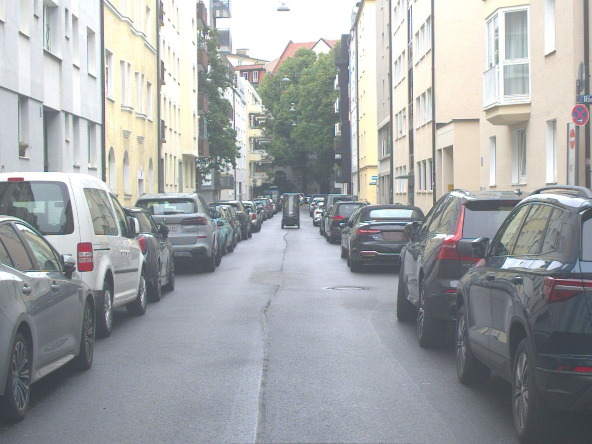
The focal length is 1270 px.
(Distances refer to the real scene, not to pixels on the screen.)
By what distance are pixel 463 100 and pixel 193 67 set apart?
27.1 meters

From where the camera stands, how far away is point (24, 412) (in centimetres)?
853

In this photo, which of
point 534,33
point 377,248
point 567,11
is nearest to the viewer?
point 377,248

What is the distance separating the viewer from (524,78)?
29.9 m

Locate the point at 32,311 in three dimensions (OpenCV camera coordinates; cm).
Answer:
(-181, 61, 877)

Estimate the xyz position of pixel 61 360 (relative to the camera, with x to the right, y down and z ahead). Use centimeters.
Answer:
(-181, 106, 978)

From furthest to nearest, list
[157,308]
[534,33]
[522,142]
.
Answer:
[522,142], [534,33], [157,308]

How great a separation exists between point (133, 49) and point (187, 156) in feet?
70.9

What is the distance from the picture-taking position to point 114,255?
14.0 meters

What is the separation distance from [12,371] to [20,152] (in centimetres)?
1947

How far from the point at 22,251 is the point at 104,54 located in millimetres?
31233

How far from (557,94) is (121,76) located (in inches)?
802

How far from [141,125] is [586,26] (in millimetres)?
25029

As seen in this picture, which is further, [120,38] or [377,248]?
[120,38]

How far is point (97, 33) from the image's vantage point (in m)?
37.4

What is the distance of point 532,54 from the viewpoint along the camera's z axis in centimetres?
2992

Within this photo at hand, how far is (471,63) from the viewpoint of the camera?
47258mm

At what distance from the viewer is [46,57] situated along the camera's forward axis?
29.7 meters

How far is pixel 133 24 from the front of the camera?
46.2 meters

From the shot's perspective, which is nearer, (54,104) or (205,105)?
(54,104)

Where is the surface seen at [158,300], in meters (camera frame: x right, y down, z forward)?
(-1.83, 1.04, 16.96)

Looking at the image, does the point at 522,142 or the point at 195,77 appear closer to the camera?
the point at 522,142

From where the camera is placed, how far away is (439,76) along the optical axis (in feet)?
164
